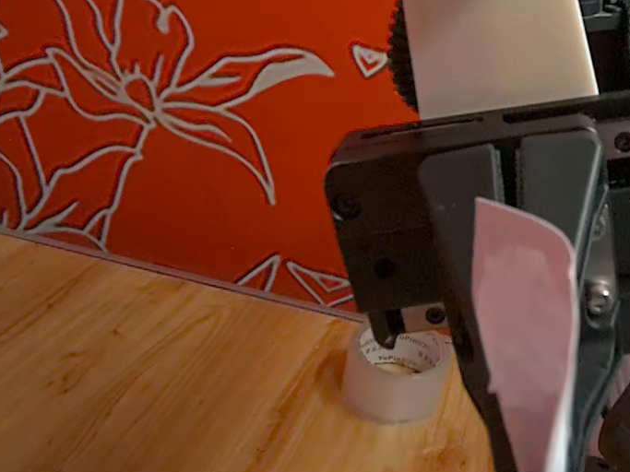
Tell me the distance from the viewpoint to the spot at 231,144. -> 0.802 m
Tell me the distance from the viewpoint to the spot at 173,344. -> 0.666 m
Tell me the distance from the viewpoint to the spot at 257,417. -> 0.587 m
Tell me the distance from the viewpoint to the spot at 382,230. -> 0.173 m
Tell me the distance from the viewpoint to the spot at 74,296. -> 0.720 m
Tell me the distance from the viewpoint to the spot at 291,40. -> 0.734 m
